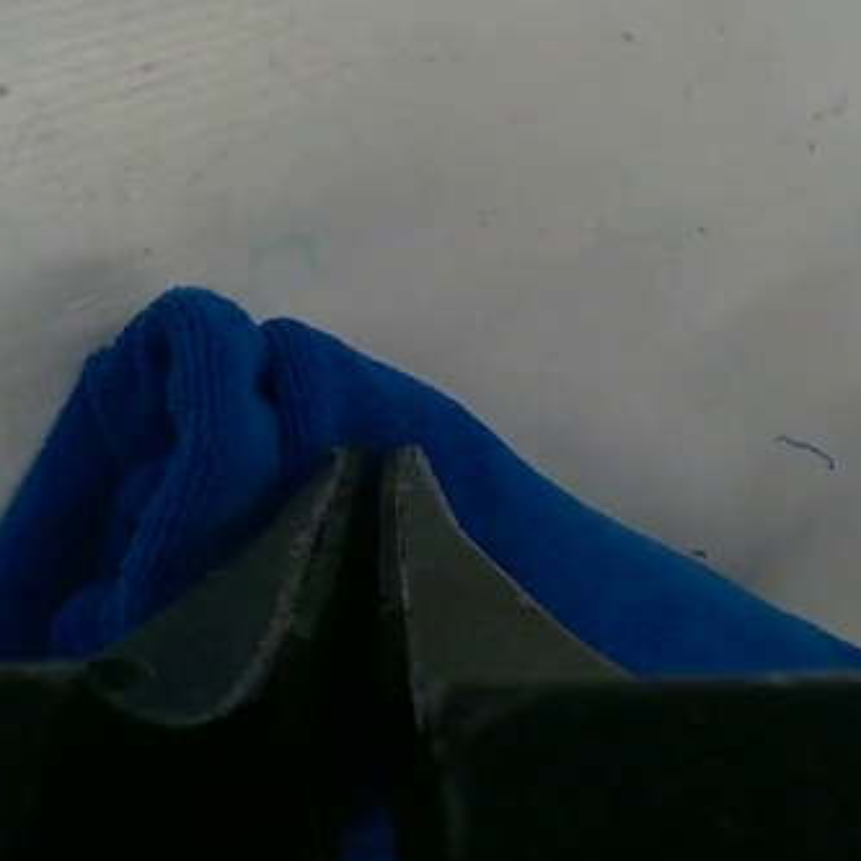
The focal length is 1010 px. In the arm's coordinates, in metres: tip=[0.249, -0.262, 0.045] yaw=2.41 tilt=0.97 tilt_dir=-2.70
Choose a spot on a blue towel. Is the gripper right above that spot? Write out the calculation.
Blue towel: pixel (202, 417)
Spot straight below the gripper: (276, 438)
Gap right in the picture ≈ -0.025 m
Gap up in the picture ≈ 0.007 m
Picture right, in the arm's axes = (cos(yaw), sin(yaw)) = (cos(2.41), sin(2.41)) = (-0.744, 0.668)
Picture up, in the arm's axes = (-sin(yaw), cos(yaw)) = (-0.668, -0.744)
Move = gap right × picture right + gap up × picture up = -0.025 × (-0.744, 0.668) + 0.007 × (-0.668, -0.744) = (0.014, -0.022) m
Target = tip + move = (0.249, -0.262) + (0.014, -0.022) = (0.263, -0.284) m
Length of the move = √(0.014² + (-0.022)²) = 0.026 m
Lined up (within 0.02 m)? 0.026 ≥ 0.02, so no
